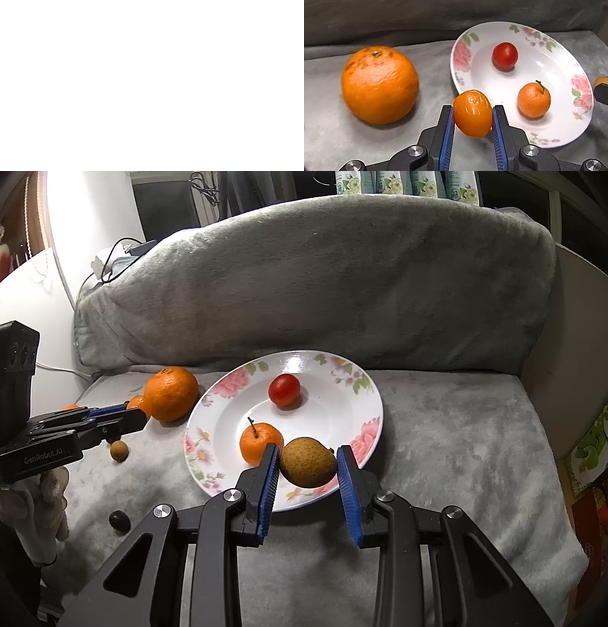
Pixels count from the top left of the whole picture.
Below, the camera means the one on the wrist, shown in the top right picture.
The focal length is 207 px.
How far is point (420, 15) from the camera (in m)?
0.224
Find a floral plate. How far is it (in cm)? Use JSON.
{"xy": [561, 131], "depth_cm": 19.1}
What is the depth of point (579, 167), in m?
0.072
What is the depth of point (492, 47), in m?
0.266
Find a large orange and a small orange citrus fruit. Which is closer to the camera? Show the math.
Large orange: pixel (380, 83), depth ~ 14.7 cm
Small orange citrus fruit: pixel (473, 113), depth ~ 11.2 cm
Compare the depths: 11.2 < 14.7
Closer to the camera: small orange citrus fruit
